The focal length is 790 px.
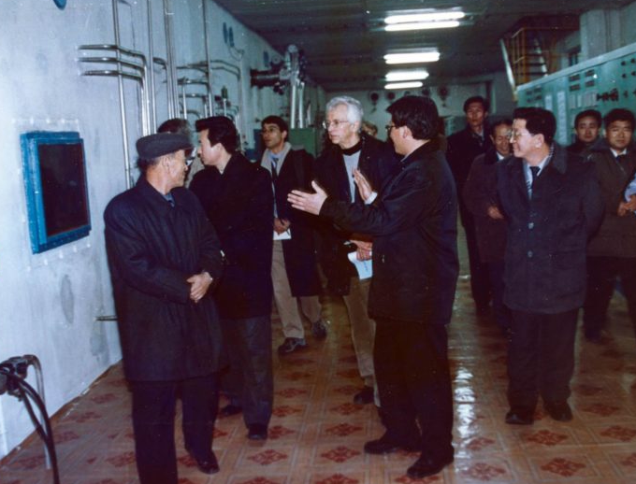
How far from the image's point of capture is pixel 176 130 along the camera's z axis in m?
4.20

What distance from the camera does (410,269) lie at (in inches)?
126

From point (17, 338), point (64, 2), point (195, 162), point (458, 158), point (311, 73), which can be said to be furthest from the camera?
point (311, 73)

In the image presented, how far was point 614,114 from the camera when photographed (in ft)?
16.6

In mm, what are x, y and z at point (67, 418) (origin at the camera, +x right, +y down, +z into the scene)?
(-1370, 965, 4297)

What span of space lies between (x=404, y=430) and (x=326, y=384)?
1209 mm

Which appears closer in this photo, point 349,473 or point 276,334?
point 349,473

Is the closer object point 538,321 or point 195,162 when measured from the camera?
point 538,321

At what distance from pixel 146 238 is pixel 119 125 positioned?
8.95ft

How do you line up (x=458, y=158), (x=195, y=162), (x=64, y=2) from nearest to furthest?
1. (x=64, y=2)
2. (x=195, y=162)
3. (x=458, y=158)

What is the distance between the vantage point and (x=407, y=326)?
328 cm

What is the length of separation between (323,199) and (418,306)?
23.2 inches

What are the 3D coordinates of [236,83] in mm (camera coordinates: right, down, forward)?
(-958, -1855, 9251)

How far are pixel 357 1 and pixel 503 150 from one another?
4.22m

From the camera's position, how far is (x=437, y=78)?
21.0 metres

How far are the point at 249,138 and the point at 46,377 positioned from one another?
6045mm

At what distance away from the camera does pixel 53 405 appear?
13.9 feet

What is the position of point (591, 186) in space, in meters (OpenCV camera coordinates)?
(1.32, -0.27, 3.82)

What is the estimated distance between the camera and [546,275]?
3768 millimetres

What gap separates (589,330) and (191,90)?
4.10m

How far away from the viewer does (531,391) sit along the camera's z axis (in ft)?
12.9

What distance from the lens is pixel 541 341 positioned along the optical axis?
3.91m
